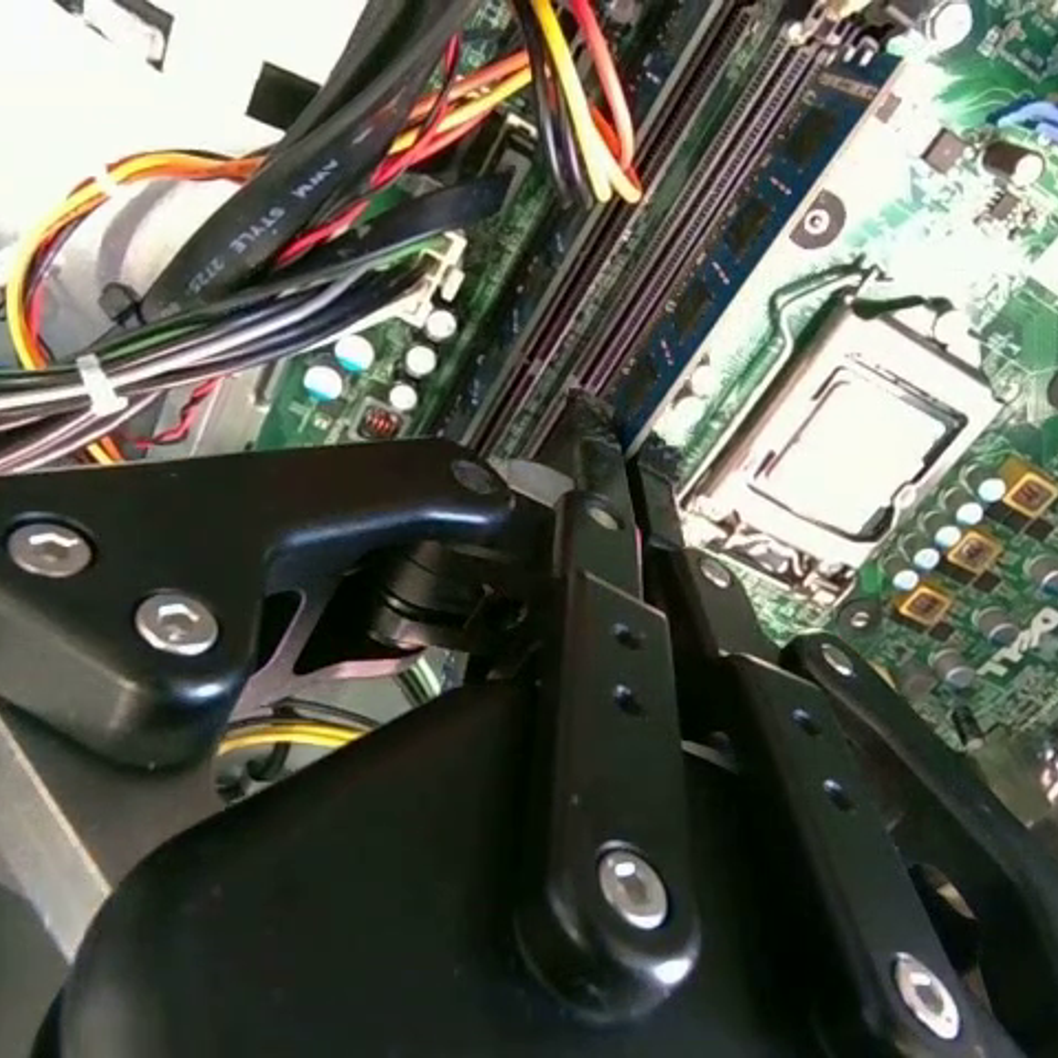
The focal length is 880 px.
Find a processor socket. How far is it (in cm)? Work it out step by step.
Position in the image: (873, 413)
Edges: (754, 555), (932, 342)
Size in pixels = √((932 − 754)² + (555 − 342)²) = 278 px
Physical size ≈ 6.2 cm
Distance = focal length × physical size ÷ size in pixels = 880 × 6.2 ÷ 278 = 19.6 cm
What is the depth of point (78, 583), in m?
0.069
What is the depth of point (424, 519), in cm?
10.3
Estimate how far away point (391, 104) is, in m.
0.102
